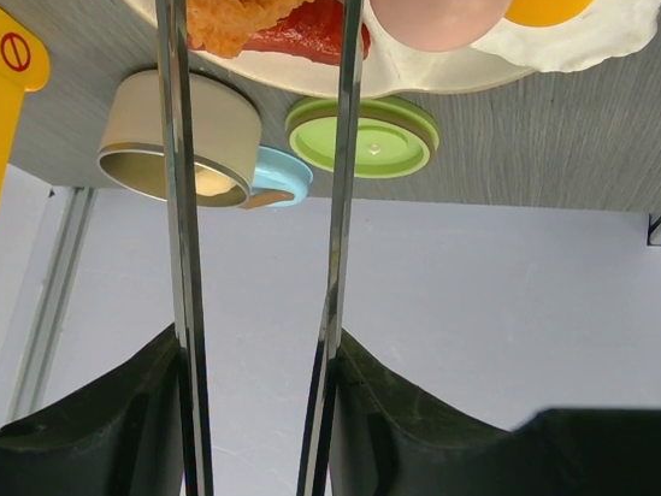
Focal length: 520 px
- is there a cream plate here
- Yes
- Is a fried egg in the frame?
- Yes
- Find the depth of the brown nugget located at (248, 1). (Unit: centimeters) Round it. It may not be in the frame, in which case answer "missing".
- About 19 centimetres
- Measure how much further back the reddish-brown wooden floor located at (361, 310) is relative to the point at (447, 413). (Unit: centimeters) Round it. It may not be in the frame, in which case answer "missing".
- missing
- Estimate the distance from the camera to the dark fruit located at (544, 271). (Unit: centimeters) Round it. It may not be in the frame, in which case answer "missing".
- missing
